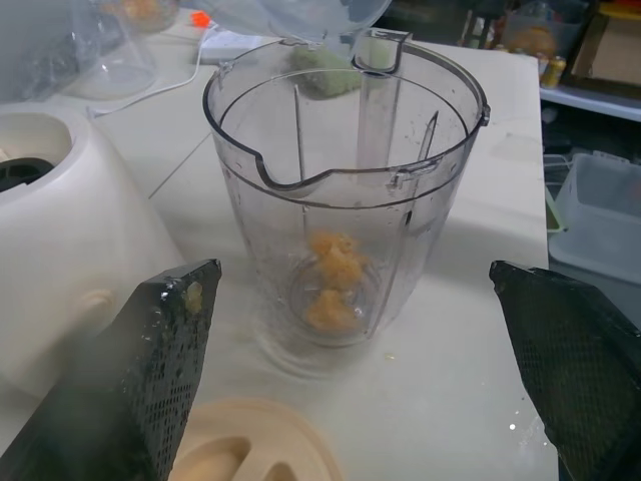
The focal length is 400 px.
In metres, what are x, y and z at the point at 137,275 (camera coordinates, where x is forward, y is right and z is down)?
(0.248, -0.115, 0.020)

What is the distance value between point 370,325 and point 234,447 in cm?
11.1

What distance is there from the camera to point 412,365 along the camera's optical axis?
280 mm

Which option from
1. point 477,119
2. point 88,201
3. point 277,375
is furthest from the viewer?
point 277,375

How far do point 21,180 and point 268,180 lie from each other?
165 millimetres

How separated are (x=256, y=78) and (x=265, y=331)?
18.1 cm

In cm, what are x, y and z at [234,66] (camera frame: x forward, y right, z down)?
(19.2, -4.2, -8.7)

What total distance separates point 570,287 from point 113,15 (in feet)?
2.079

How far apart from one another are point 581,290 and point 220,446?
21.6 centimetres

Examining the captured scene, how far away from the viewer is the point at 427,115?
0.216 meters

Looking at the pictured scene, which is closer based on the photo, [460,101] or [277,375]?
[460,101]

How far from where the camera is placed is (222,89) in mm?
189

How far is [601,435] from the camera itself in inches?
2.48

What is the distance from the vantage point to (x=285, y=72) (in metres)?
0.222

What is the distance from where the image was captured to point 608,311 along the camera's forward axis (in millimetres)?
68

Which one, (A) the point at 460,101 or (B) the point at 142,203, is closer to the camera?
(A) the point at 460,101

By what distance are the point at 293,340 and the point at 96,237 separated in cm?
15.1

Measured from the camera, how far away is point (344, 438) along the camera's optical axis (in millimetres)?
247

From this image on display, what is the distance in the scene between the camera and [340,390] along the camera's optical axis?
10.56 inches

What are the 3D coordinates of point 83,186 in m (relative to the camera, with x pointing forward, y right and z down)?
(0.204, -0.124, -0.030)

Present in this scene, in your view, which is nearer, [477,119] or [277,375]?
[477,119]

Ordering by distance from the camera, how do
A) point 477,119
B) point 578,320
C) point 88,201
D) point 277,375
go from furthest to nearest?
point 277,375, point 88,201, point 477,119, point 578,320

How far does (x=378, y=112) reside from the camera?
0.241 m
